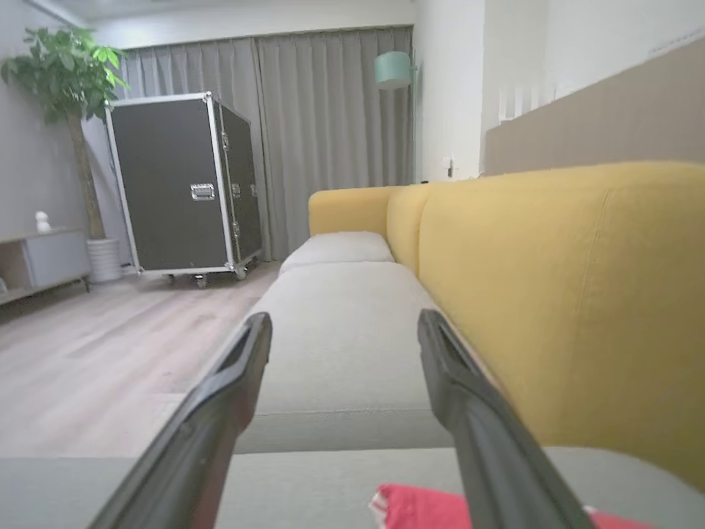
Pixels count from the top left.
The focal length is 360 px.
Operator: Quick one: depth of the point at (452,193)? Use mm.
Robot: 1161 mm
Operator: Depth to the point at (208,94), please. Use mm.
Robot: 2357 mm
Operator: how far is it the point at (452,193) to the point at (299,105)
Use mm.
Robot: 2681 mm
